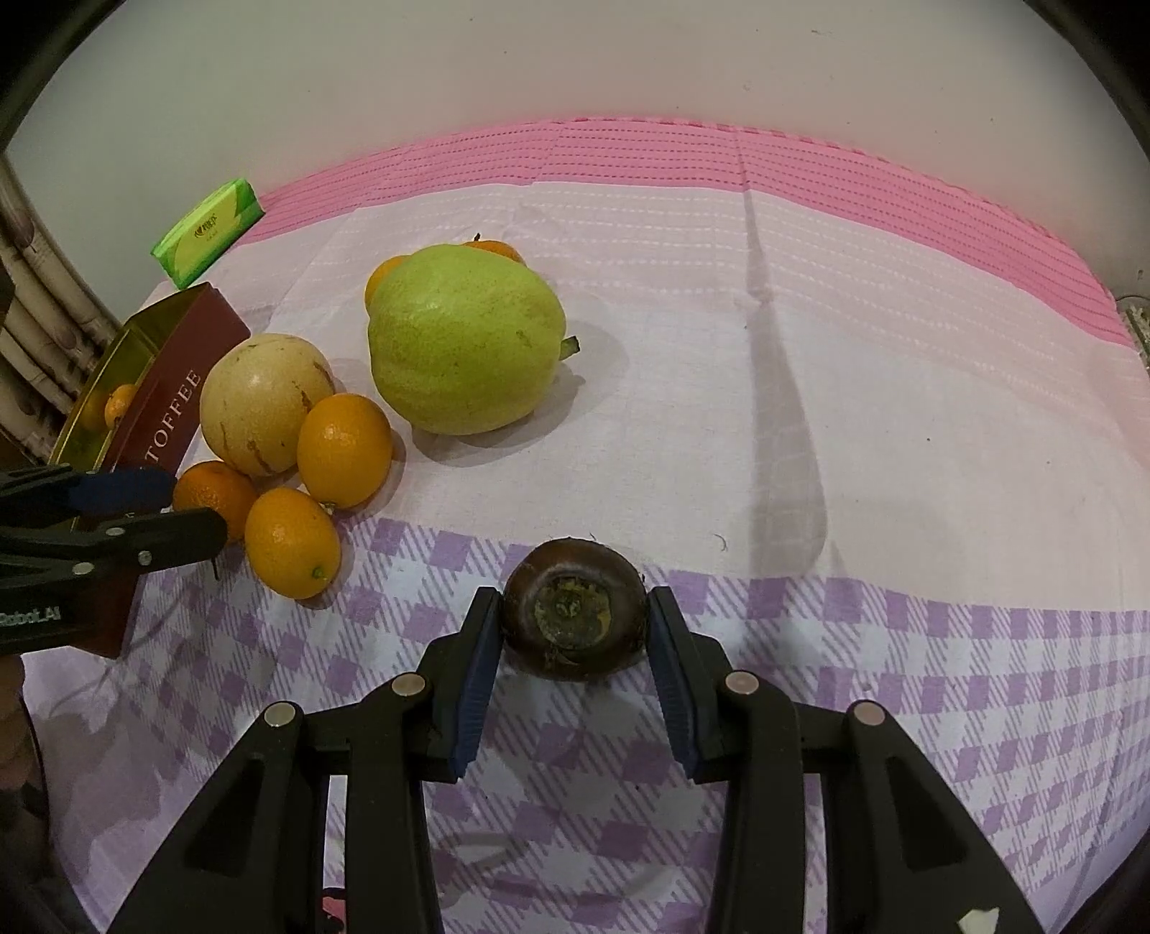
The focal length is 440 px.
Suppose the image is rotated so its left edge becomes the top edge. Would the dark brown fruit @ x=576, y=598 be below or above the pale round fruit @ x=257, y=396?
below
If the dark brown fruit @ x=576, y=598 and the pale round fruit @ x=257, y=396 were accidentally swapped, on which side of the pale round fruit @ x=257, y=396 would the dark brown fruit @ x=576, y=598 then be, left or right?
left
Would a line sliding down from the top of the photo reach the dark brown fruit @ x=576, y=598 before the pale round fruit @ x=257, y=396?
no
